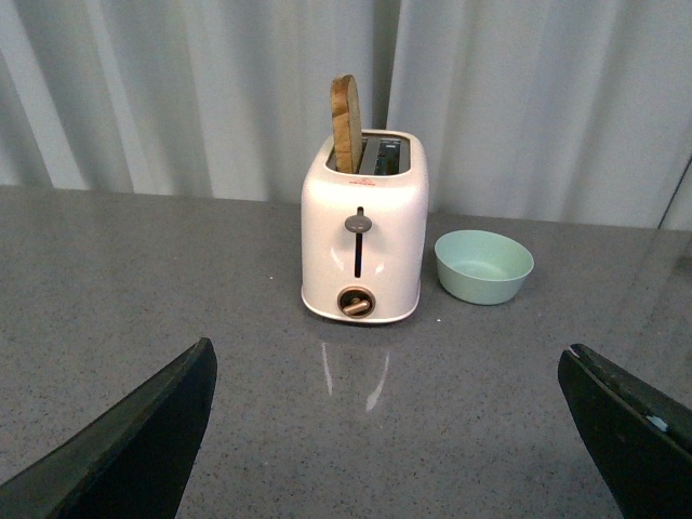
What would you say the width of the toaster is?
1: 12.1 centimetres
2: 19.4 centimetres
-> 1
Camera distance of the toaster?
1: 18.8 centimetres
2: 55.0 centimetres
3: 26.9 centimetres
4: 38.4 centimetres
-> 4
